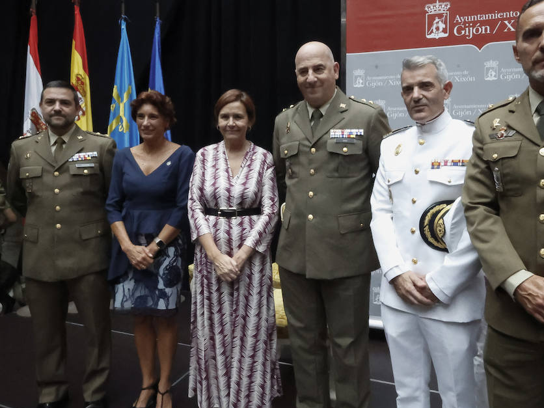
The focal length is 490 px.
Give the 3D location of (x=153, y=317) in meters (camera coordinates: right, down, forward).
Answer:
(-0.60, 0.57, 2.45)

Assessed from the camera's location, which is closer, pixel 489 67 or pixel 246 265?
pixel 246 265

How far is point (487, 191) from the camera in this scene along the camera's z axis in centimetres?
144

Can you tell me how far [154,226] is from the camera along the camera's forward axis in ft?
7.57

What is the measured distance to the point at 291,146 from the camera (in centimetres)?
206

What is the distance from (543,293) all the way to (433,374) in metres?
1.95

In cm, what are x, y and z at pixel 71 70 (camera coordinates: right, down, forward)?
(-176, -118, 429)

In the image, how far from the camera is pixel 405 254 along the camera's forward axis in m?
1.74

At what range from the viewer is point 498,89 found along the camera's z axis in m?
3.12

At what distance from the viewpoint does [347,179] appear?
1.97 metres

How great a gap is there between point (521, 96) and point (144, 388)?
2.19 m

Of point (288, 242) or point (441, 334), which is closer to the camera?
point (441, 334)

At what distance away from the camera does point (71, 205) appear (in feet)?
7.76

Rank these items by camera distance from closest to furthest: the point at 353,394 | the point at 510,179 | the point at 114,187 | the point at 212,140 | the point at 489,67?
the point at 510,179 < the point at 353,394 < the point at 114,187 < the point at 489,67 < the point at 212,140

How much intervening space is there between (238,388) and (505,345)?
1.20 meters

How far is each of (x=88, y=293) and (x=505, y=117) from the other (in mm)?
1987

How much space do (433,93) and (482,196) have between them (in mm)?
430

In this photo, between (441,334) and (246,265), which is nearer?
(441,334)

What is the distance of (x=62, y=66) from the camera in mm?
4813

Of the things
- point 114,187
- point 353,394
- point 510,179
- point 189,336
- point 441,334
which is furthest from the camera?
point 189,336

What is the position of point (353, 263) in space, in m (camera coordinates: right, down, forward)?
(0.32, 0.24, 1.94)

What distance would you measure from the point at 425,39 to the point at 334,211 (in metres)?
1.92

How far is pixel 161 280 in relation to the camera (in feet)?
7.53
